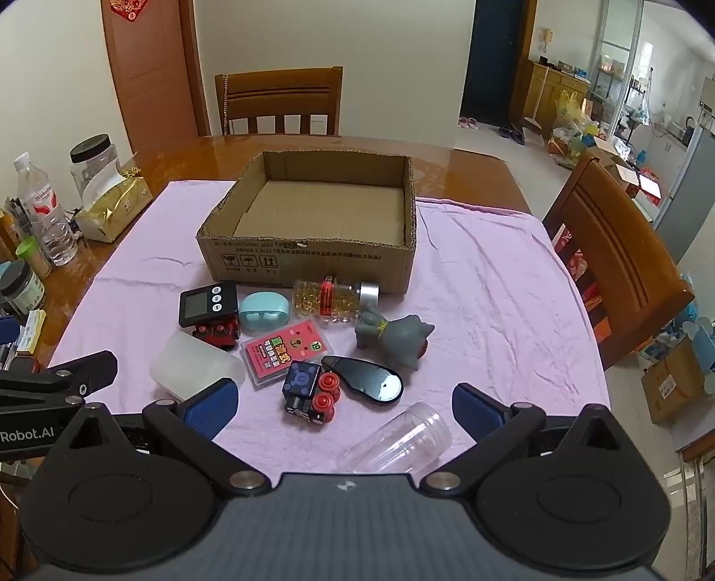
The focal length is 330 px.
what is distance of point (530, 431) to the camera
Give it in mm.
Estimated at 70 mm.
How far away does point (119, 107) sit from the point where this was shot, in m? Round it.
Around 1.17 m.
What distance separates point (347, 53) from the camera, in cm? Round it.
It's roughly 166 cm from the lens.
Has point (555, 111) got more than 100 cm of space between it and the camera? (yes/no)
yes
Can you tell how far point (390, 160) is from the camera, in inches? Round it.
About 20 in.
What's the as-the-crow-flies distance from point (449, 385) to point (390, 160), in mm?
Approximately 375 mm.
